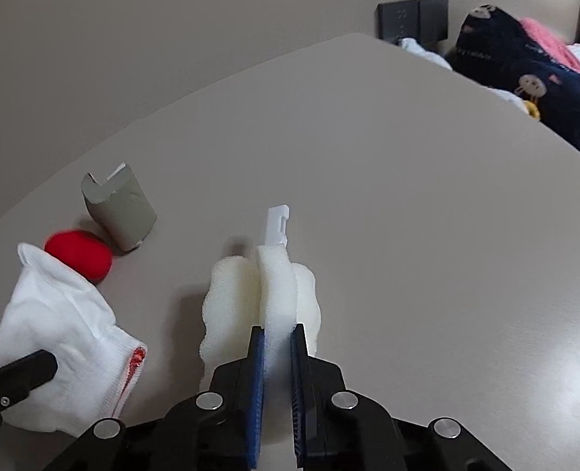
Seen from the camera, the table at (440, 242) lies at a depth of 18.9 cm.
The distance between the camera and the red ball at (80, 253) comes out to 18.0 cm.
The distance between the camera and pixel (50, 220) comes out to 25.5 cm.
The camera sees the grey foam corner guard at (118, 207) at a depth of 17.5 cm.
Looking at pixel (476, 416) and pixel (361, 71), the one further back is pixel (361, 71).
